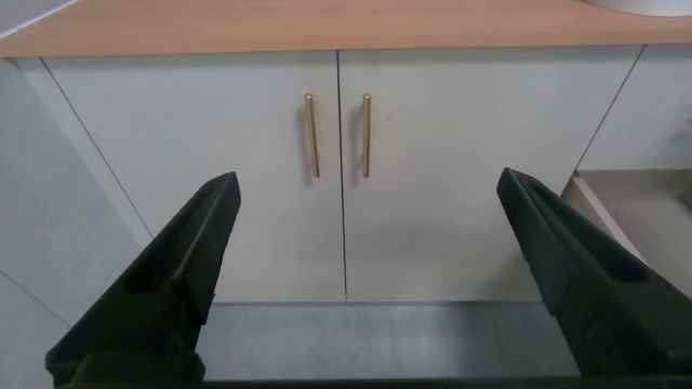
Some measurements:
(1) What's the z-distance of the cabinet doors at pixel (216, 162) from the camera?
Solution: 57.7 centimeters
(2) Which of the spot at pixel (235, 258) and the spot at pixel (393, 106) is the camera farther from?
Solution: The spot at pixel (235, 258)
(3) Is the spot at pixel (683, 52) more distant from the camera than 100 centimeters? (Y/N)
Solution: N
